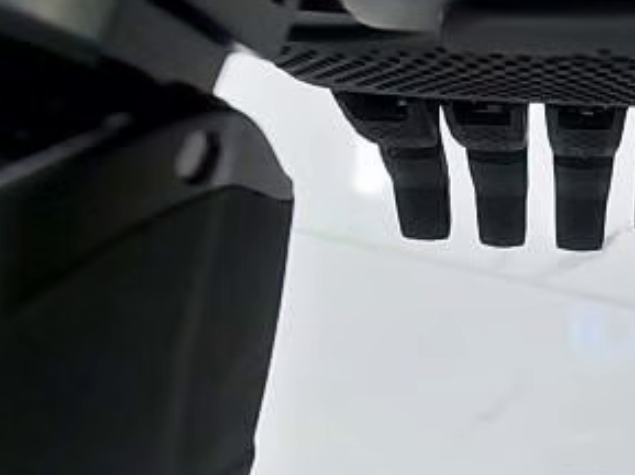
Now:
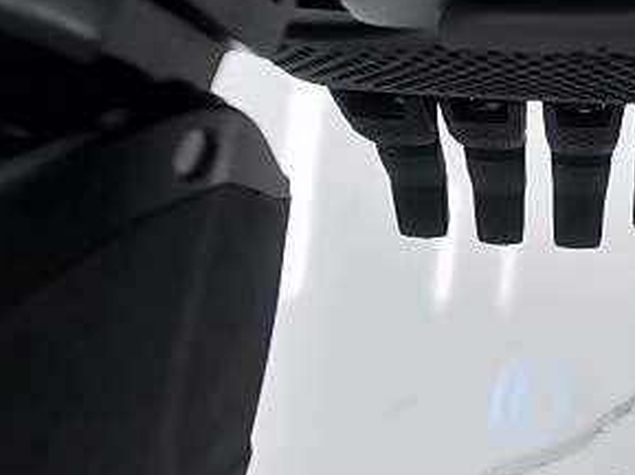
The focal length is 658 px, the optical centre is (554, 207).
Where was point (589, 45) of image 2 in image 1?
on the gripper
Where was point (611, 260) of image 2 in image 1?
out of view
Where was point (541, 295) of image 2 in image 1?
out of view
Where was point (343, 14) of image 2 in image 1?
on the gripper
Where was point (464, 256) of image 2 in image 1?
out of view
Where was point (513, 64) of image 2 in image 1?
on the gripper
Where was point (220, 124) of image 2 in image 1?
on the gripper
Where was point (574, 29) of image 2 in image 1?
on the gripper
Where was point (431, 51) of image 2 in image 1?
on the gripper
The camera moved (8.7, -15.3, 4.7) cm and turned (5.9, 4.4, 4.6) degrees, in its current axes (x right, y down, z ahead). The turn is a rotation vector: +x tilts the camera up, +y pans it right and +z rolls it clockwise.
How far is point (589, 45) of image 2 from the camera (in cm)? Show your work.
Same point in image 1: it moves with the camera, so can't triangulate
Depth ≈ 6.9 cm
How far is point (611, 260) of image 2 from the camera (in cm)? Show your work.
Same point in image 1: out of view, so can't triangulate
Depth ≈ 46.3 cm
